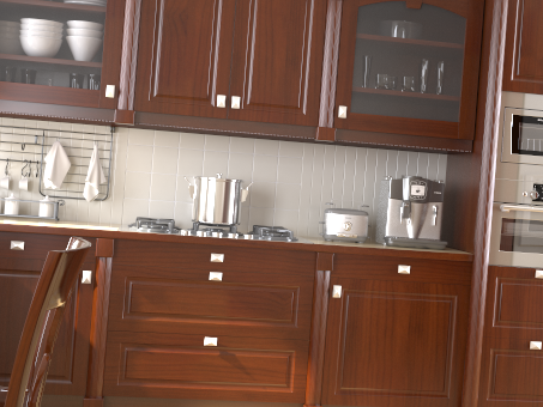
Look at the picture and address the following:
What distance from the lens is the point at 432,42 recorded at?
4.62 metres

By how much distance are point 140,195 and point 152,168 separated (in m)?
0.14

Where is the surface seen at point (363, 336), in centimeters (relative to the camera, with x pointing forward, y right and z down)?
(450, 39, 57)

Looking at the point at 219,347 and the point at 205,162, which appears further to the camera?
the point at 205,162

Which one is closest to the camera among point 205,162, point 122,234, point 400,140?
point 122,234

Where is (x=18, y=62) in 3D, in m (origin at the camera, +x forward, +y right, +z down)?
(4.45, -1.03, -0.58)

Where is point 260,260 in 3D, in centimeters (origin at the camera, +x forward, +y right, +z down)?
(445, -4, 24)

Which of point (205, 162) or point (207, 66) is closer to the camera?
point (207, 66)

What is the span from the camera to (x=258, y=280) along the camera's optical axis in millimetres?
4449

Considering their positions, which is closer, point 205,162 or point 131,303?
point 131,303

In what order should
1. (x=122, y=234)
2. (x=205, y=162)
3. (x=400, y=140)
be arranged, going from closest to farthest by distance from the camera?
(x=122, y=234), (x=400, y=140), (x=205, y=162)

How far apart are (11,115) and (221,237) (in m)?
1.05

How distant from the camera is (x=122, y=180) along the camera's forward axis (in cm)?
496

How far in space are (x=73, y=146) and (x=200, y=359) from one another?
1.20 m

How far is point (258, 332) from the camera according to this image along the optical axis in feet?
14.6

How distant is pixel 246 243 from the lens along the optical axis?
4394mm

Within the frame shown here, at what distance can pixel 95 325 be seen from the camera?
4.36 metres

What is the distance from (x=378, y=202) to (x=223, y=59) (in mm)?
1088

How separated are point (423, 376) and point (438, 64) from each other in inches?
53.8

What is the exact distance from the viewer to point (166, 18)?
4.50 metres

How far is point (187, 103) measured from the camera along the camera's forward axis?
4.52 meters

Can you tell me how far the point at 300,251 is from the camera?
4463mm

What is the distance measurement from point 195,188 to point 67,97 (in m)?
0.66
